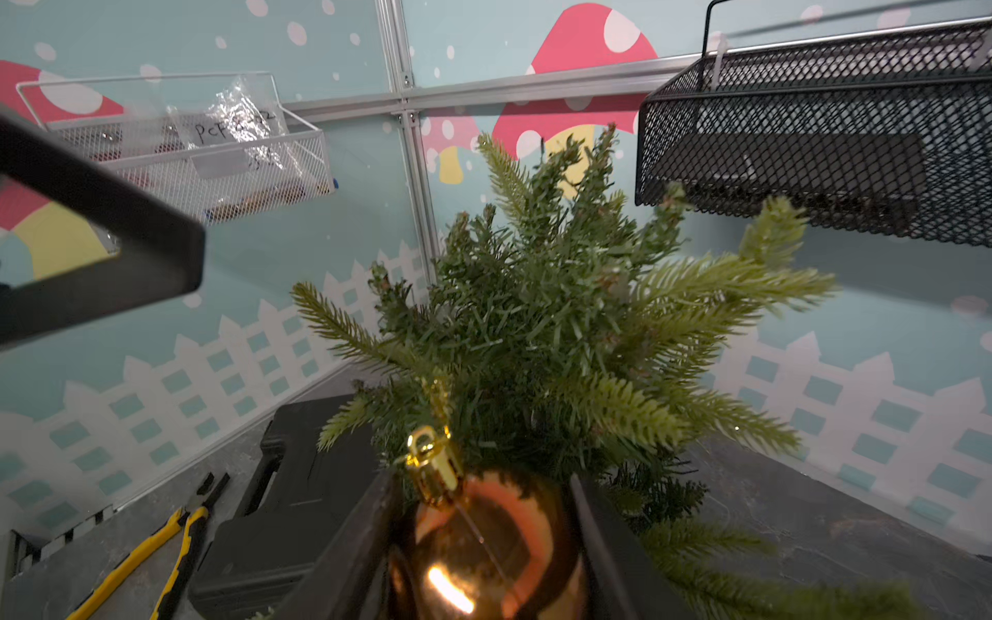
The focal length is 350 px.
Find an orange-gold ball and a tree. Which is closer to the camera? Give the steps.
Orange-gold ball: pixel (487, 558), depth ≈ 6.5 cm
Tree: pixel (570, 330), depth ≈ 12.3 cm
Depths: 6.5 < 12.3
Closer: orange-gold ball
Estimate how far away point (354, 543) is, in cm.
6.1
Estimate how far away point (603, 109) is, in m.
0.472
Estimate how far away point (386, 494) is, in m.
0.075
